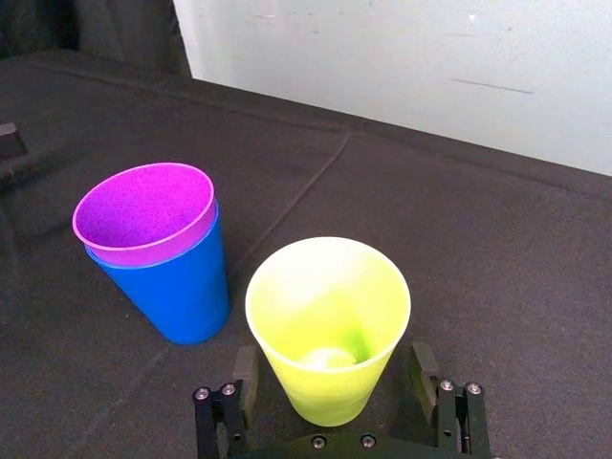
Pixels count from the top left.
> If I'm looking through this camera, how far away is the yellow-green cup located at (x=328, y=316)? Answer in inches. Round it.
8 in.
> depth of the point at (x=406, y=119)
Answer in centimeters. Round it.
68 cm.
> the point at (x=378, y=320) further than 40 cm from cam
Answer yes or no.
No.
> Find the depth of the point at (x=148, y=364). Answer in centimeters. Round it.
22 cm.
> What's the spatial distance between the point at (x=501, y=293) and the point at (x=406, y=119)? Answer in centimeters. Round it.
50 cm.
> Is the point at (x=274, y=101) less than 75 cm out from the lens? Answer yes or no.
Yes.
